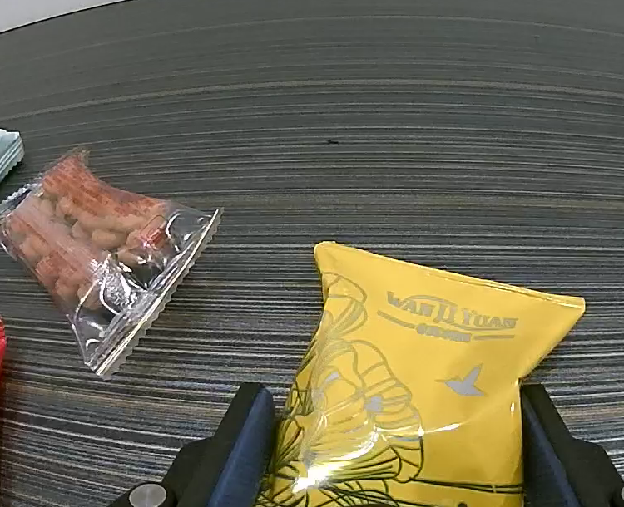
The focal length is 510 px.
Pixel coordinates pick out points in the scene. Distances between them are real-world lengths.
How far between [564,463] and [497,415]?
2.0 cm

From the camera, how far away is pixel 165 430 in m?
0.124

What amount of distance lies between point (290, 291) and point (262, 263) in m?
0.014

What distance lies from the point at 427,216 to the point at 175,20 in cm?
22.8

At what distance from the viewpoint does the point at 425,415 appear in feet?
0.318

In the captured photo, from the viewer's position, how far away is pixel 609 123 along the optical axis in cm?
19.2

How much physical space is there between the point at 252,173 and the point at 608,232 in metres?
0.127

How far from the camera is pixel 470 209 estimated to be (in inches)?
6.37

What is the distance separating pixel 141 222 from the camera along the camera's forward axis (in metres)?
0.152

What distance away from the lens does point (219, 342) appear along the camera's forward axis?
0.458 ft

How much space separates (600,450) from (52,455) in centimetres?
13.3

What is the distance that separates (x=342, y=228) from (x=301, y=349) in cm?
4.4

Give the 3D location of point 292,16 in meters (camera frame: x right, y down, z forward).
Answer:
(-0.015, -0.136, 0.274)

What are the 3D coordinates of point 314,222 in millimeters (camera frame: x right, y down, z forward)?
(1, -10, 164)

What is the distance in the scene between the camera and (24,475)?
4.67 inches

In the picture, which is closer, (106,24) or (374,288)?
(374,288)

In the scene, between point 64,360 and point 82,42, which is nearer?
point 64,360

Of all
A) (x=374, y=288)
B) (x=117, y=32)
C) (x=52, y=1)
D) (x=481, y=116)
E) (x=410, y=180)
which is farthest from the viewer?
(x=52, y=1)

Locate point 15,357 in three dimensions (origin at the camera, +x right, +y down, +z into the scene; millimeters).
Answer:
(-98, 33, 145)

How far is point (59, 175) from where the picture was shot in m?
0.175

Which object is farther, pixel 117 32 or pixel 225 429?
pixel 117 32

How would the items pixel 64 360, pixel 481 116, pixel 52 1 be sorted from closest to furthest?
pixel 64 360 < pixel 481 116 < pixel 52 1

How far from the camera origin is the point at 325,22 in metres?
0.263
